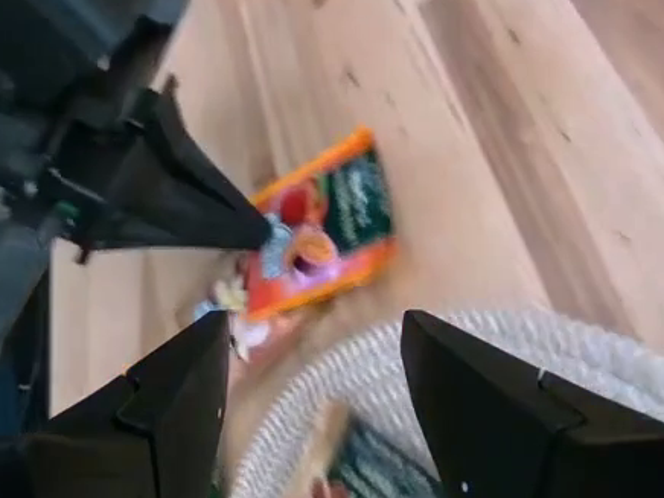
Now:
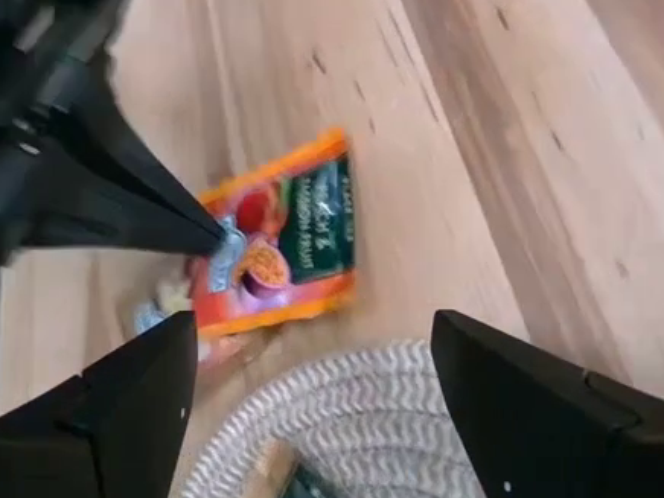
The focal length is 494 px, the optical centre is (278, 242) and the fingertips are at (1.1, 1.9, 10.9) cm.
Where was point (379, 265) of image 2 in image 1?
[414, 238]
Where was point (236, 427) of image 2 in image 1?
[294, 393]
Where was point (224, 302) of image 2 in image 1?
[279, 285]
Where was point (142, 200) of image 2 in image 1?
[207, 198]
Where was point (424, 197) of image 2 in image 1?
[450, 183]
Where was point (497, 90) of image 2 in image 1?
[511, 95]
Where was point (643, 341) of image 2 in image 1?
[648, 306]
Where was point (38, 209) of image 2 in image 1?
[127, 203]
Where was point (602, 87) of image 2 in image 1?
[600, 91]
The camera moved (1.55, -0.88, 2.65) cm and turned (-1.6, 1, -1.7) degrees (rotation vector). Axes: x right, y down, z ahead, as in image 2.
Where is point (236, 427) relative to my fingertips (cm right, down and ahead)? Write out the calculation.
Same point in image 1: (294, 393)
Lens distortion: small
Without the rotation = (294, 393) rotated by (1.6, -1, 1.7) degrees = (281, 378)
Parallax in y = 378 - 427 = -49 px
Pixels from centre = 378 - 242 = 136 px
Depth = (focal length * move down - pixels from centre * move ahead) / parallax = (494 * (-0.88) - 136 * 2.65) / (-49) = (-434.72 - 360.4) / (-49) = -795.12 / (-49) = 16.2 cm
Right of the camera = (x - centre x) * depth / focal length = (236 - 278) * 16.2 / 494 = -1.4 cm
Down from the camera = (y - centre y) * depth / focal length = (427 - 242) * 16.2 / 494 = 6.1 cm
From the fingertips = (right, down, depth) - fingertips = (-1.4, 6.1, 16.2) - (1.1, 1.9, 10.9) = (-2.5, 4.2, 5.3) cm
Between the fingers? no
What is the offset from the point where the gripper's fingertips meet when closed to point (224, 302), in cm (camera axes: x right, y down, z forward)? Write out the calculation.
Same point in image 1: (279, 285)
Lens distortion: small
Without the rotation = (279, 285) rotated by (1.6, -1, 1.7) degrees = (269, 271)
Parallax in x = 269 - 224 = 45 px
Pixels from centre = 269 - 278 = -9 px
Depth = (focal length * move right - pixels from centre * move ahead) / parallax = (494 * 1.55 - (-9) * 2.65) / 45 = (765.7 - (-23.85)) / 45 = 789.55 / 45 = 17.5 cm
Right of the camera = (x - centre x) * depth / focal length = (224 - 278) * 17.5 / 494 = -1.9 cm
Down from the camera = (y - centre y) * depth / focal length = (302 - 242) * 17.5 / 494 = 2.1 cm
From the fingertips = (right, down, depth) - fingertips = (-1.9, 2.1, 17.5) - (1.1, 1.9, 10.9) = (-3.0, 0.2, 6.6) cm
Between the fingers? no
